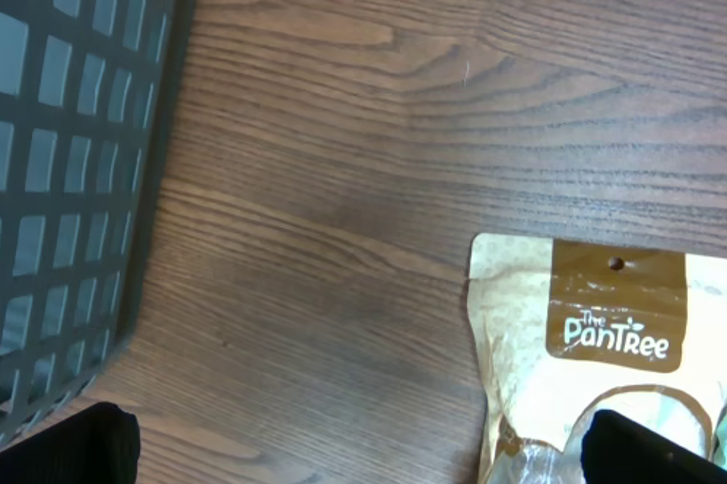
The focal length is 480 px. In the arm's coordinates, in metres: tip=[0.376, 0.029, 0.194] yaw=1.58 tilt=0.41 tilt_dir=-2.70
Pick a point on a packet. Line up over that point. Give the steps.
Packet: pixel (621, 328)
Going straight down, the gripper lands at: (412, 292)
Offset right in the image: about 0.111 m
Offset up in the image: about -0.011 m
Image right, in the arm's axes = (cos(yaw), sin(yaw)) = (cos(1.58), sin(1.58)) = (-0.009, 1.000)
Image up, in the arm's axes = (-sin(yaw), cos(yaw)) = (-1.000, -0.009)
Move = offset right * image right + offset up * image up = 0.111 * (-0.009, 1.000) + (-0.011) * (-1.000, -0.009) = (0.010, 0.111) m
New position = tip + move = (0.376, 0.029) + (0.010, 0.111) = (0.386, 0.140) m
Distance to move = sqrt(0.010^2 + 0.111^2) = 0.111 m
Lined up to begin with (within 0.02 m)? 0.111 >= 0.02, so no
